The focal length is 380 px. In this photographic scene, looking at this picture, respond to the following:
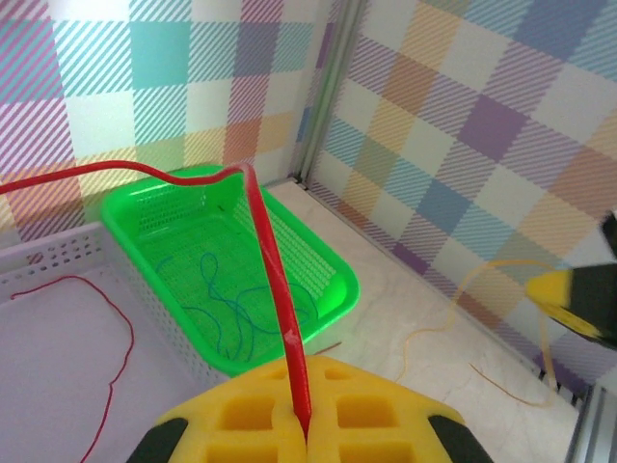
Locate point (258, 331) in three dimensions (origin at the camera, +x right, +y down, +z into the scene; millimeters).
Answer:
(-67, 149, 575)

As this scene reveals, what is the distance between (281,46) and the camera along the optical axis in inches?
26.32

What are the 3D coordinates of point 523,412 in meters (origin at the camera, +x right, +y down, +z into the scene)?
(0.346, 0.283, 0.590)

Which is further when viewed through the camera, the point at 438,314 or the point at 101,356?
the point at 438,314

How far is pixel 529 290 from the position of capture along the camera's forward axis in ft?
1.126

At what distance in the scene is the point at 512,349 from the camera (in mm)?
707

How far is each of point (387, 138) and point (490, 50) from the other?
9.54 inches

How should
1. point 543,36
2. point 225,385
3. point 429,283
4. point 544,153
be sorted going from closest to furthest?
point 225,385 → point 543,36 → point 544,153 → point 429,283

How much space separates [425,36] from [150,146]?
0.508m

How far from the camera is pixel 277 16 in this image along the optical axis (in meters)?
0.624

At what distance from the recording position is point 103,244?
56.9 cm

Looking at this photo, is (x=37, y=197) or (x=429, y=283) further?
(x=429, y=283)

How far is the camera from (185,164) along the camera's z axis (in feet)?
2.210

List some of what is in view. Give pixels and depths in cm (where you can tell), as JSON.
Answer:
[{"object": "lavender basket", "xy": [53, 258], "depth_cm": 52.4}, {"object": "thinner red wire", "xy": [131, 339]}, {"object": "green basket", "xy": [334, 275], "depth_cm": 59.9}, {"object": "red cable", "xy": [272, 253]}]

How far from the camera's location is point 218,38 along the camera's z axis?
56.6cm

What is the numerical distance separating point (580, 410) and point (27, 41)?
37.14 inches

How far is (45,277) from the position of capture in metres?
0.532

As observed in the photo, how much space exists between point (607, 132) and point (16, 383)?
2.788 ft
